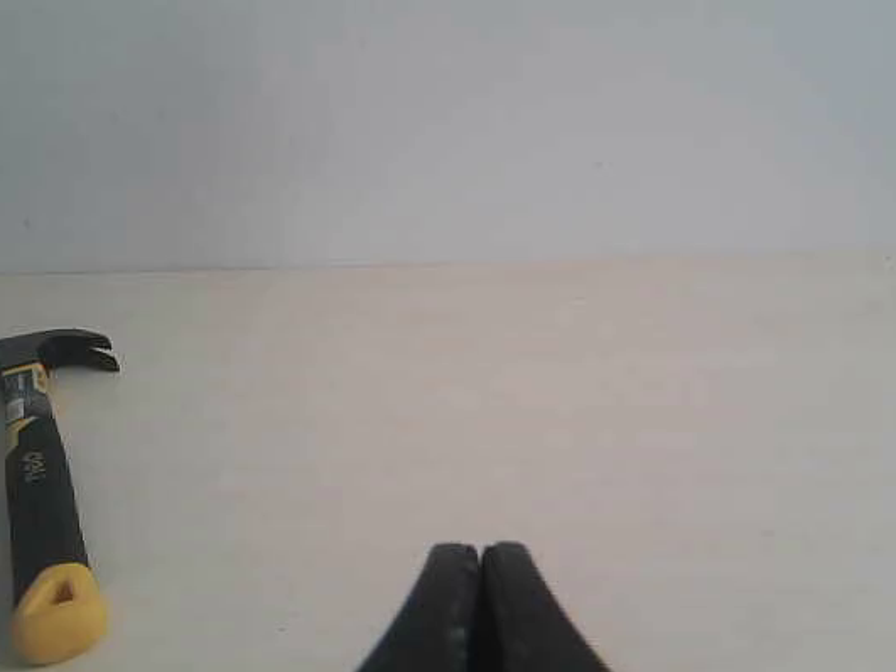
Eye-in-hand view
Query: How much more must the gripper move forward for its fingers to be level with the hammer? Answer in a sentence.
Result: In the pointing direction, the distance still to close between the jaws and the hammer is 0.188 m.
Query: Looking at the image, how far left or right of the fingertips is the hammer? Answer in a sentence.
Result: I need to move sideways to line up with the hammer, and the move is 0.168 m left.
